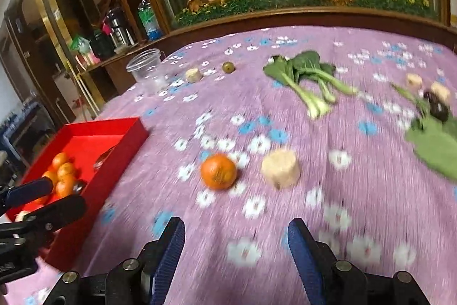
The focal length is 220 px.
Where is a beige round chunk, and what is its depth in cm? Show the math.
Location: (281, 168)
Opposite edges: (274, 150), (286, 187)
Size in pixels = sqrt((286 - 274)^2 + (187 - 150)^2) = 39 px
Physical size ≈ 3.4 cm
Distance from the camera = focal length * physical size / size in pixels = 220 * 3.4 / 39 = 19.2 cm
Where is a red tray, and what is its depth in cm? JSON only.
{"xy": [82, 141], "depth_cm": 35.2}
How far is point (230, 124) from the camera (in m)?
0.276
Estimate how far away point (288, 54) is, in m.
0.407
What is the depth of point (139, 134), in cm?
29.4
